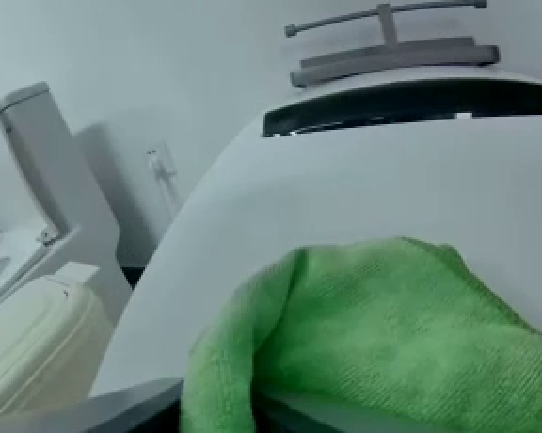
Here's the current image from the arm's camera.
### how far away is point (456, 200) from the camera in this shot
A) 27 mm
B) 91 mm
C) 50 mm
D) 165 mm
D

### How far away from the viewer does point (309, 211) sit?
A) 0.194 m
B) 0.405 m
A

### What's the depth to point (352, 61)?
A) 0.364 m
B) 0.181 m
A

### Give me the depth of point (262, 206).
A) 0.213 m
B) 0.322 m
A

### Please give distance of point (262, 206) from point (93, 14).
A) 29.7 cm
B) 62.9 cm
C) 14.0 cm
B

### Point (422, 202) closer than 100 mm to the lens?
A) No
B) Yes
A

